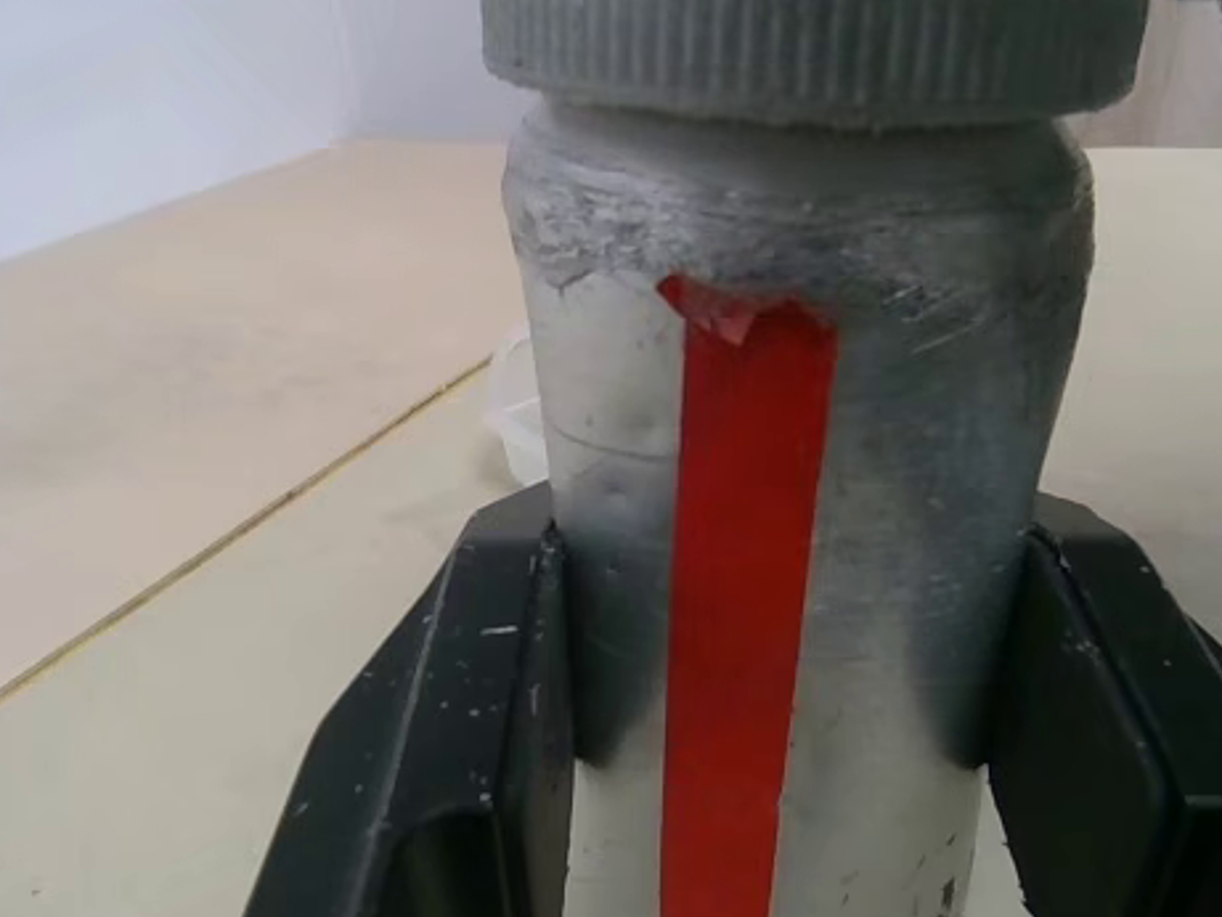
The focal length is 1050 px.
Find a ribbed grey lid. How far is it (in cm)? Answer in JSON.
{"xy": [815, 19], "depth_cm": 5.8}
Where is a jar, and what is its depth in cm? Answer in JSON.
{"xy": [780, 605], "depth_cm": 7.2}
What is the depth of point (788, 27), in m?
0.058
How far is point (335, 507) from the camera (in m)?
0.310
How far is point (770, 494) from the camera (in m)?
0.068
